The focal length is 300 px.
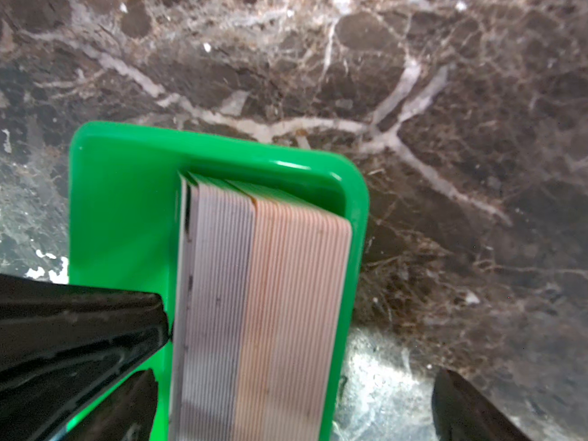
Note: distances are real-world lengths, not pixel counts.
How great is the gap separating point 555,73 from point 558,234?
0.045 m

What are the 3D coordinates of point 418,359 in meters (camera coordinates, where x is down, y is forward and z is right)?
(0.048, 0.111, 0.045)

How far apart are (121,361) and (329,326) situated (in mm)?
69

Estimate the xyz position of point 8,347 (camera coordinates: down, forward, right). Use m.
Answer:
(0.028, 0.070, -0.066)

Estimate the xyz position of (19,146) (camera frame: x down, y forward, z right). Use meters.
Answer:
(-0.038, 0.162, -0.149)

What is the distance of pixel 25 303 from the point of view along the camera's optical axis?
7.9cm

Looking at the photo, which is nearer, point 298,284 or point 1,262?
point 298,284

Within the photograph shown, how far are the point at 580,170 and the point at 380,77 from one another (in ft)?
0.214

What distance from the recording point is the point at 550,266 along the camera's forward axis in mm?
95

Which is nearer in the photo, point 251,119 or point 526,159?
point 526,159

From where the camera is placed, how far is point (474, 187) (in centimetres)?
9.9

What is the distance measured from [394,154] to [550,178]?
0.046 metres

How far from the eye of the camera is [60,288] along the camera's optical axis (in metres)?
0.087

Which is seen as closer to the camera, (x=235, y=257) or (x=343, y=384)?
(x=235, y=257)

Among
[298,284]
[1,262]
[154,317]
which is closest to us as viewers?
[298,284]

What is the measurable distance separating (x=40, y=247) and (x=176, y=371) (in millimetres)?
138

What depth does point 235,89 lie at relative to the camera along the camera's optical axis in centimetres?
12.0

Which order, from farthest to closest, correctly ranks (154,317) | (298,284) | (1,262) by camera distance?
1. (1,262)
2. (154,317)
3. (298,284)

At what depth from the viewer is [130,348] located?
0.312ft

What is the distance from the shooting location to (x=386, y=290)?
112 millimetres

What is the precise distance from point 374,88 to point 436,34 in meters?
0.023

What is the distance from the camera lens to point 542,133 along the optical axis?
3.59 inches

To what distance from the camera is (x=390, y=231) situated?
0.356 feet
